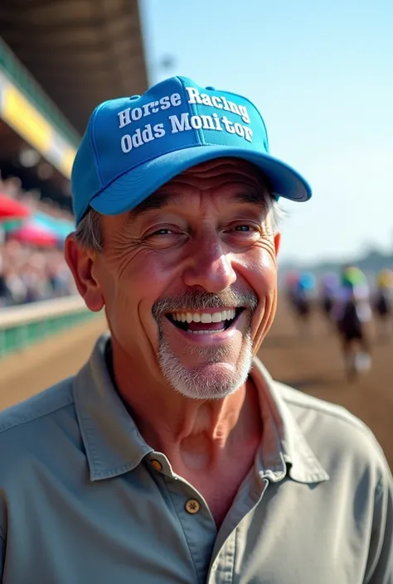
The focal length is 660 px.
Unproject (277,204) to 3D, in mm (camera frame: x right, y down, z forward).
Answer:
(236, -257, 1929)

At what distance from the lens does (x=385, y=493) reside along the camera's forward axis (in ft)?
5.88

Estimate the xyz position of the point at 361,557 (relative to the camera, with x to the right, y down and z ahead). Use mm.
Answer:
(421, 678, 1679)

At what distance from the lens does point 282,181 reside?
70.2 inches

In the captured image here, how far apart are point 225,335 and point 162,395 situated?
0.80 feet

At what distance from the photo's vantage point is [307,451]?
1.80 m

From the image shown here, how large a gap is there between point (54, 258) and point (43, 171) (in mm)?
2766

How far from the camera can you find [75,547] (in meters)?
1.50

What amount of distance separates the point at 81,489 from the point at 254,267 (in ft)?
2.32

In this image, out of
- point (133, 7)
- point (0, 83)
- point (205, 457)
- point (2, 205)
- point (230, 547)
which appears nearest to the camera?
point (230, 547)

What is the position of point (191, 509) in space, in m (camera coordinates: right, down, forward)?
(-0.01, 0.52, 1.59)

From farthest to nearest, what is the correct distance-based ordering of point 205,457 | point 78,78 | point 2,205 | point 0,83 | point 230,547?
point 78,78 → point 0,83 → point 2,205 → point 205,457 → point 230,547

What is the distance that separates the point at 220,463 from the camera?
71.5 inches

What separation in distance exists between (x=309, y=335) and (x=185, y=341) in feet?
65.0

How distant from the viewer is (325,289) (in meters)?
21.8

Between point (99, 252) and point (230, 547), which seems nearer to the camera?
point (230, 547)

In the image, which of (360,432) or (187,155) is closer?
(187,155)

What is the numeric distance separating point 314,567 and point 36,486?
69 centimetres

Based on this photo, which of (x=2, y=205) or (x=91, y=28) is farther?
(x=91, y=28)

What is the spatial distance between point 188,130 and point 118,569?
3.49ft

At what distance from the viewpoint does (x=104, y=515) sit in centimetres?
153

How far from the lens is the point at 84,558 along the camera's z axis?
1.49m

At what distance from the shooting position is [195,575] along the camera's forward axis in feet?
4.99
